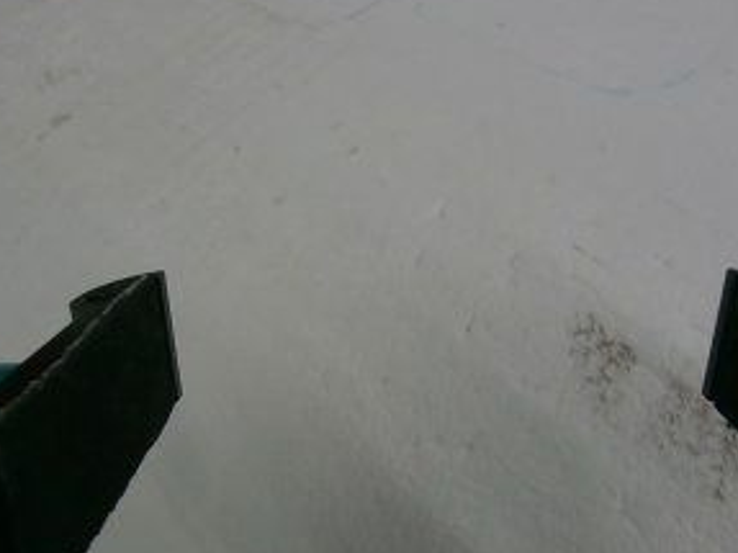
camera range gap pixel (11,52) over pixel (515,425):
11.5 centimeters
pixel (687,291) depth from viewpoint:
15.8 centimeters
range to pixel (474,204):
18.3 centimeters
